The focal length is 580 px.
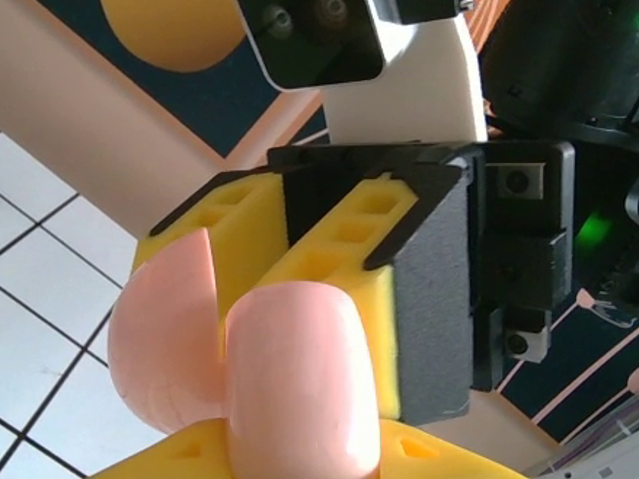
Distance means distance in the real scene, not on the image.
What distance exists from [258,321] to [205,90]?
0.599 metres

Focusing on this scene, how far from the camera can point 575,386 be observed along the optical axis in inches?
29.73

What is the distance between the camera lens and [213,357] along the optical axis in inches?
4.00

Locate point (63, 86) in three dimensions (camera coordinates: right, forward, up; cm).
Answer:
(-28.8, 63.4, 17.2)

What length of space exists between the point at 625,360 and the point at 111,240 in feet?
2.088

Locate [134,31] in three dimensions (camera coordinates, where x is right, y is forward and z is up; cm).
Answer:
(-20.0, 61.4, 22.6)

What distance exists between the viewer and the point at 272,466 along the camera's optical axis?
0.067m

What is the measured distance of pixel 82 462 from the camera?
37.0 cm

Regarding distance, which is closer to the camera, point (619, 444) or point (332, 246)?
point (332, 246)

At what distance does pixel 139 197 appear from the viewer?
2.220ft

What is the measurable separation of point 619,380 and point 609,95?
2.157 ft

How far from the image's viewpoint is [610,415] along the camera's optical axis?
2.459 ft

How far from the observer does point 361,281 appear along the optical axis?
0.106 metres

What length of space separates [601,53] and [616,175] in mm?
58

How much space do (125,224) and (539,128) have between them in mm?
573

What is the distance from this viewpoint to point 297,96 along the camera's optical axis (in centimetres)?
63.7

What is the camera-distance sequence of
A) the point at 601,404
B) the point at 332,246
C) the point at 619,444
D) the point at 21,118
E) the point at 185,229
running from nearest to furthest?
the point at 332,246
the point at 185,229
the point at 619,444
the point at 21,118
the point at 601,404

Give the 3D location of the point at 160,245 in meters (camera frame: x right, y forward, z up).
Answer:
(-0.040, 0.142, -0.001)

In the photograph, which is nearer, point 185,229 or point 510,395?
point 185,229

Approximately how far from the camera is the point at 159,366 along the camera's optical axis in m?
0.101

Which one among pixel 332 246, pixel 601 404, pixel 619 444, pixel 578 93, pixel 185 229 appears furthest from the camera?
pixel 601 404

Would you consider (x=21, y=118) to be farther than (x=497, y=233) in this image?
Yes

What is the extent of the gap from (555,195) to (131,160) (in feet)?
1.937
